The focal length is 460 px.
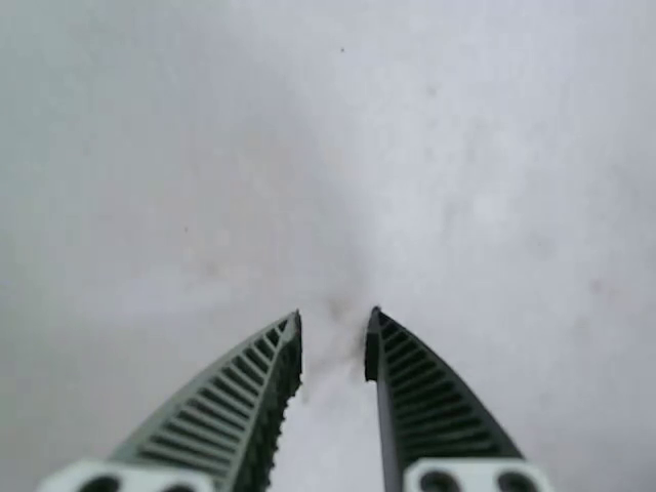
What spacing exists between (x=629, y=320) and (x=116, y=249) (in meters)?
0.139

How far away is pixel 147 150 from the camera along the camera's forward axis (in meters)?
0.118

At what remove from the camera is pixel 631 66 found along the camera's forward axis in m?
0.109

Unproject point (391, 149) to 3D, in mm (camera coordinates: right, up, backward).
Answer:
(18, 23, -116)

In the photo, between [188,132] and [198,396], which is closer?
[198,396]

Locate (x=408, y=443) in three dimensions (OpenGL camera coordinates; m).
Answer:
(0.017, -0.037, -0.085)

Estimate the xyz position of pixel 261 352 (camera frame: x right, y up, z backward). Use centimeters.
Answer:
(-1.3, -2.7, -11.2)

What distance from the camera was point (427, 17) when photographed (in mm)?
111

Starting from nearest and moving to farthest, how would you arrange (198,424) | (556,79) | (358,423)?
(198,424), (556,79), (358,423)

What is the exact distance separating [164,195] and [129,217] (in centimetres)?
1.1

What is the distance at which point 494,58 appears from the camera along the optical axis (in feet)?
0.362

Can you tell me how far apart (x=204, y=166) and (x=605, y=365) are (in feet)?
0.397

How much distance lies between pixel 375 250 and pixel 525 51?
5.9cm

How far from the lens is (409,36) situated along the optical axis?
112mm

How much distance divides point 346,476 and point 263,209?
8.3 cm

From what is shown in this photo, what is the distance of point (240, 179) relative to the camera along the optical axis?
4.72 inches

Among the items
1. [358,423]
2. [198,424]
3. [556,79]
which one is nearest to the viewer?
[198,424]

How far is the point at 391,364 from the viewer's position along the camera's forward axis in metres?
0.106

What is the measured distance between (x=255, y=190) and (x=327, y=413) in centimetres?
6.7

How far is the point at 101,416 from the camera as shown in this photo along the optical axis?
0.137 m

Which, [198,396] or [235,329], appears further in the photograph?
[235,329]

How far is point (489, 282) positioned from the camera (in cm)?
12.3

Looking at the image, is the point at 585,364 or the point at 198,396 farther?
the point at 585,364
